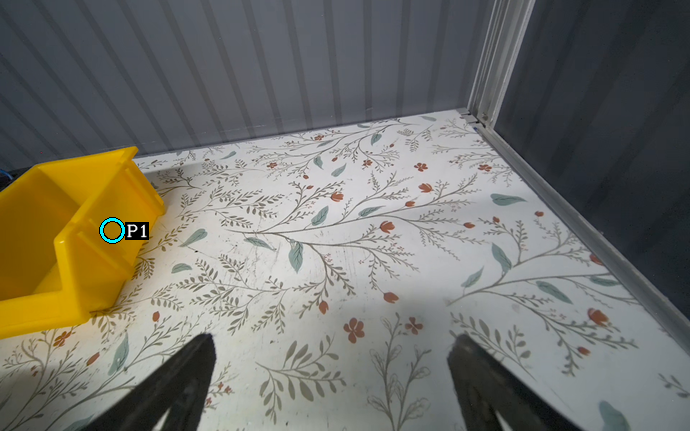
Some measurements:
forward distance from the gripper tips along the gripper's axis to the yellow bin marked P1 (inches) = 5.7
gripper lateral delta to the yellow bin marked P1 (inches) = left 8.4
